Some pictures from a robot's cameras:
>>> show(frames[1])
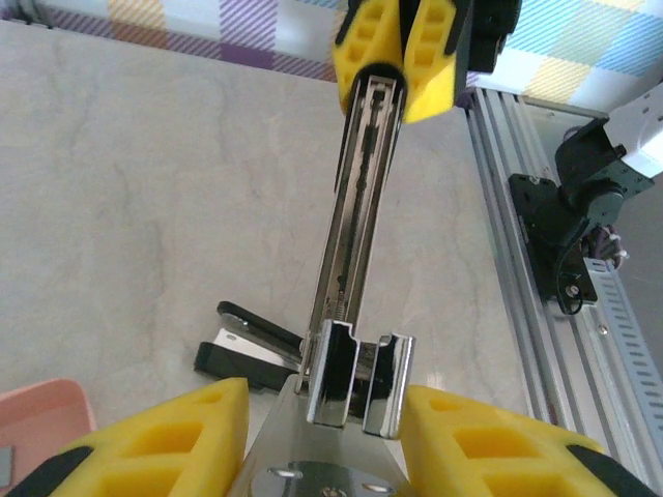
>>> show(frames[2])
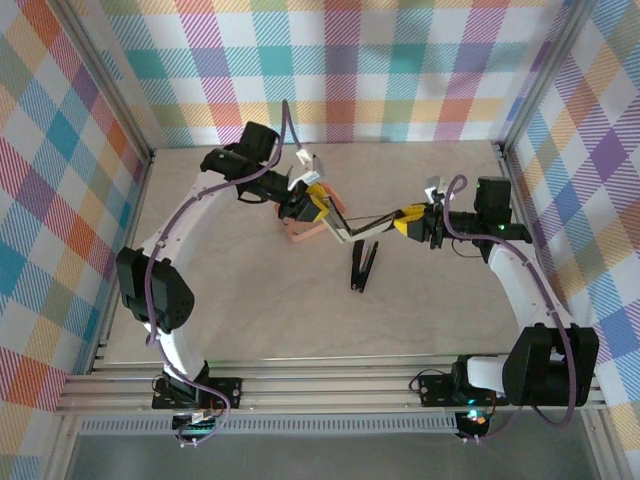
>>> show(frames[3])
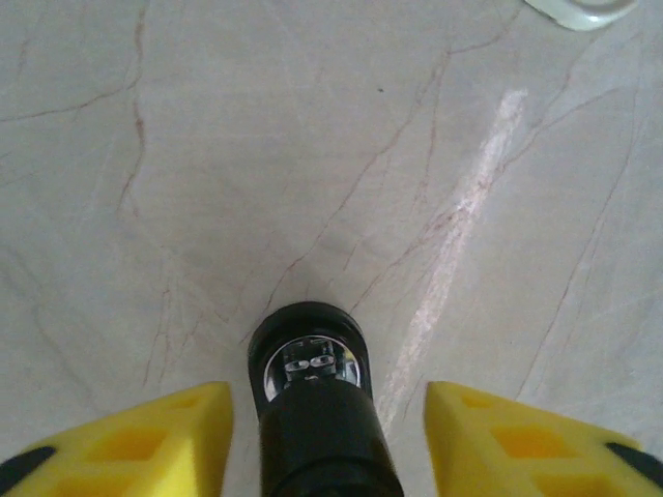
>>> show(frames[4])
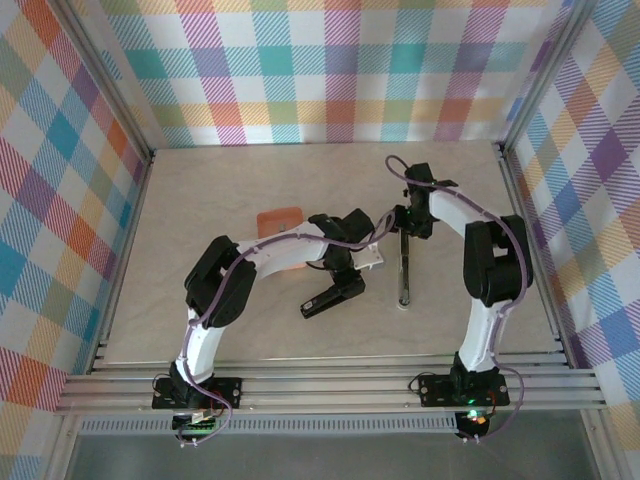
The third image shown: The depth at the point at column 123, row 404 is 12.3 centimeters.
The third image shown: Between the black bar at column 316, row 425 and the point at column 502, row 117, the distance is 10.2 centimeters.
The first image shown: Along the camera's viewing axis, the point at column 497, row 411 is 7.4 centimeters out.
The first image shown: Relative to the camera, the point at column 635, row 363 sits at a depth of 44.4 centimeters.
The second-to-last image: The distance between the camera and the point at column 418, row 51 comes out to 11.5 centimeters.
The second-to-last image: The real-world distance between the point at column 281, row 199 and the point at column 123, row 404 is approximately 7.9 centimeters.
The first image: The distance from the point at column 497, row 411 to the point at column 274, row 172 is 46.0 centimeters.
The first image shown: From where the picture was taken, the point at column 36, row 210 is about 41.5 centimeters away.
